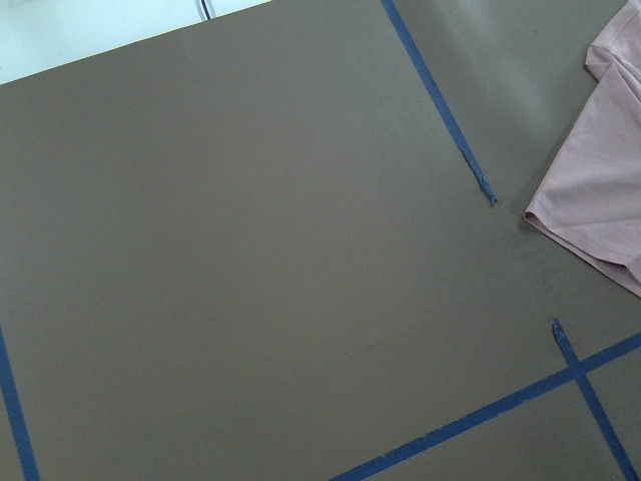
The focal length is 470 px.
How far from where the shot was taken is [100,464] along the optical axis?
33.3cm

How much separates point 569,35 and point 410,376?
35.7cm

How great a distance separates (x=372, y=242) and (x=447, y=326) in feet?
0.294

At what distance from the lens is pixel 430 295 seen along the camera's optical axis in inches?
14.79

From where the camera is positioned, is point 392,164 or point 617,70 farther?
point 617,70

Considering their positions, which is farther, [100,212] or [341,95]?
[341,95]

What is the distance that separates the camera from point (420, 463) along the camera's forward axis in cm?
34.4

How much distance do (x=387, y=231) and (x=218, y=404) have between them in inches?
7.41

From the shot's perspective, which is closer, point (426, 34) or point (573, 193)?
point (573, 193)

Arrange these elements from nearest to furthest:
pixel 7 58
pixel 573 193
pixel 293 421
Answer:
pixel 293 421, pixel 573 193, pixel 7 58

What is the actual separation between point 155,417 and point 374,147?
0.908 feet

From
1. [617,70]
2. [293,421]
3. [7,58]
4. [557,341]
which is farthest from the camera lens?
[7,58]

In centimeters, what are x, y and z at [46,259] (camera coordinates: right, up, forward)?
(-21.6, -1.2, 36.6)

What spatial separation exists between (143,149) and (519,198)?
0.323 metres

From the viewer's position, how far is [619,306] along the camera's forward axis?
383 mm

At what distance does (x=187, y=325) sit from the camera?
360 mm

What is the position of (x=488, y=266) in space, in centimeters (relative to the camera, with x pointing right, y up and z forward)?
(13.8, -1.9, 38.5)

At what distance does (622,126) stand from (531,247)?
0.152 metres

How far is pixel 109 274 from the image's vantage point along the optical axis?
366mm

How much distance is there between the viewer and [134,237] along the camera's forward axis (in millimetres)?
374

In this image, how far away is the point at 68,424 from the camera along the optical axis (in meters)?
0.338

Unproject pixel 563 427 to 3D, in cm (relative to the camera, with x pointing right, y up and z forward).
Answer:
(18.6, -14.1, 35.6)

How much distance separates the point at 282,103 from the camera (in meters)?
0.410
